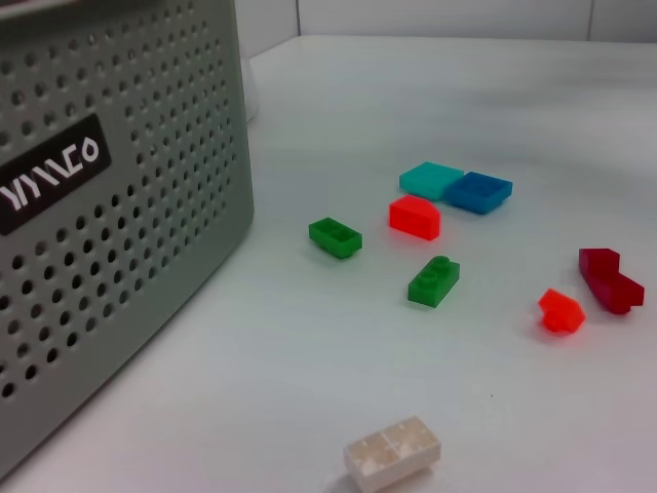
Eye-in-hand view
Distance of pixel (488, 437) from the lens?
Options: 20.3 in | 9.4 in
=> 9.4 in
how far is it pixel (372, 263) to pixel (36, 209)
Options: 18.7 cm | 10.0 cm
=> 18.7 cm
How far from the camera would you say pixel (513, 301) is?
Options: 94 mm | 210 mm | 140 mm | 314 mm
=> 314 mm
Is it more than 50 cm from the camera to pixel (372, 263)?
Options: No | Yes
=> No
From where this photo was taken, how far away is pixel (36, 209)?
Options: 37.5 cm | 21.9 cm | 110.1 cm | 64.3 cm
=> 21.9 cm
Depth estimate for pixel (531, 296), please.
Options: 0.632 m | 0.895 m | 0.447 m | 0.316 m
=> 0.316 m
